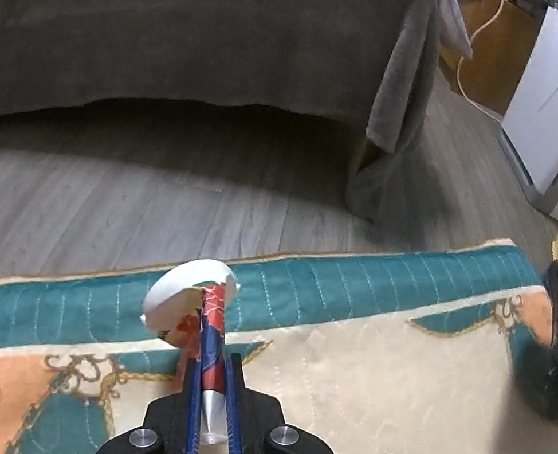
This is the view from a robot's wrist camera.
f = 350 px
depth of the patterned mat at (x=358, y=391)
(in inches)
7.9 in
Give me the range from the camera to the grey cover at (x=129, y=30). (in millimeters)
506 mm
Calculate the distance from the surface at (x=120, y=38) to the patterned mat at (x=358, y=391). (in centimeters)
62.9 cm
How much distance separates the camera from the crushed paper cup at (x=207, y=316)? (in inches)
4.6 in
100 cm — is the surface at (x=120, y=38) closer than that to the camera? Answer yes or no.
yes
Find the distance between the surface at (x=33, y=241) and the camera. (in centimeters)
49.5 cm
